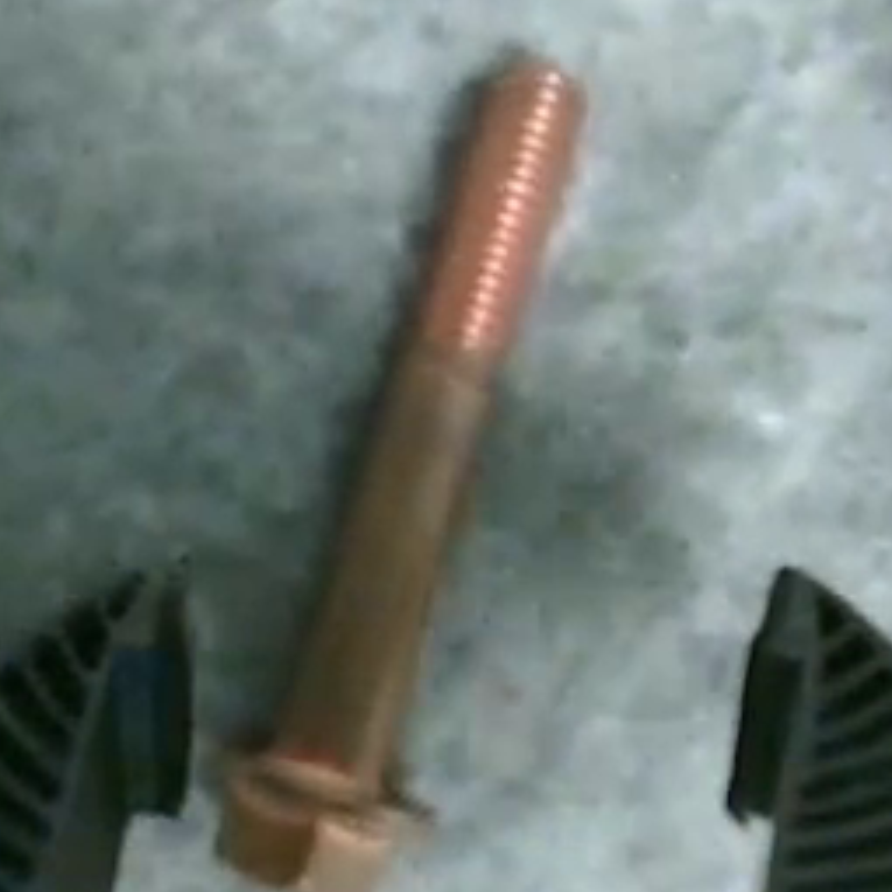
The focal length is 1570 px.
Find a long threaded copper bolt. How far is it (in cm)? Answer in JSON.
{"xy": [393, 543], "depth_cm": 13.4}
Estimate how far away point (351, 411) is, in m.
0.142
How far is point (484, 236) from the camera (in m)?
0.138
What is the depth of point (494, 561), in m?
0.139
